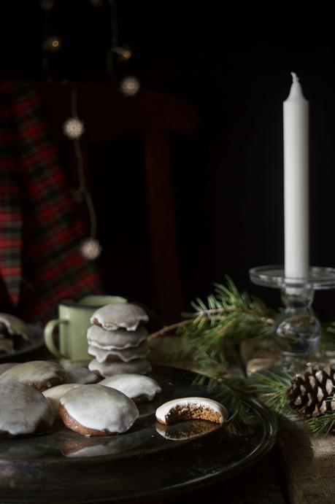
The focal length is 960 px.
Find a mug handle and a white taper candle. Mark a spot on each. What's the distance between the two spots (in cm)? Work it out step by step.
Mug handle: at (51, 335), depth ≈ 98.7 cm
White taper candle: at (296, 182), depth ≈ 92.0 cm
Gap in the image plane ≈ 28.5 cm
Depth gap = 98.7 - 92.0 = 6.7 cm
Total distance = √(gap in the image plane² + depth gap²) = √(28.5² + 6.7²) = 29.3 cm
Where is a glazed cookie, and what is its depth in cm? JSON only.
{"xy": [97, 411], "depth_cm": 72.5}
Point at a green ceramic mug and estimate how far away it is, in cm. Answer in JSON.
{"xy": [74, 326], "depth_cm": 98.3}
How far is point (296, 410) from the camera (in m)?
0.83
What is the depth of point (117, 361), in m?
0.86
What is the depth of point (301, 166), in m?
0.92
